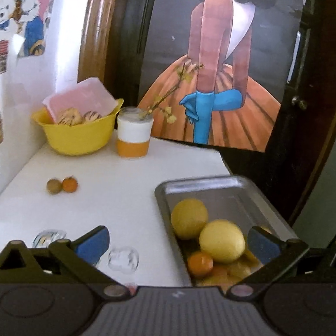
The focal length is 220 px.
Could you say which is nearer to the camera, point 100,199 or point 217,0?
point 100,199

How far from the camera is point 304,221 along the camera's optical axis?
78.1 cm

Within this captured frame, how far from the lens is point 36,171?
15.69 inches

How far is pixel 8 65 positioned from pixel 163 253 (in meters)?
0.421

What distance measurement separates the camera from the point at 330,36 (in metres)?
0.592

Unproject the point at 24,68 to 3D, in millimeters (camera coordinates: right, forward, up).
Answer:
(-303, 347, 211)

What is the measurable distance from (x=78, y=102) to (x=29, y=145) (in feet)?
0.510

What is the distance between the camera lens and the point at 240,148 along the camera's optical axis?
929 millimetres

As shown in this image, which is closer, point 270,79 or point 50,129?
point 50,129

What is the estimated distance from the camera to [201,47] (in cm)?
70.6

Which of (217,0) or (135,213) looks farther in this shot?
(217,0)

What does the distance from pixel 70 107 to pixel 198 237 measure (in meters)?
0.347

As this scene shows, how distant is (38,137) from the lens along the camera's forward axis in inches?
18.58

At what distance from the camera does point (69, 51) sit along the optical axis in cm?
49.1

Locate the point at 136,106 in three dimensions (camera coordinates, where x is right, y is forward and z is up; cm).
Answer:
(-12.2, 81.1, 24.0)

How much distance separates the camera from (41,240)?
10.17 inches

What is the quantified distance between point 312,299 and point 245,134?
92.3 cm
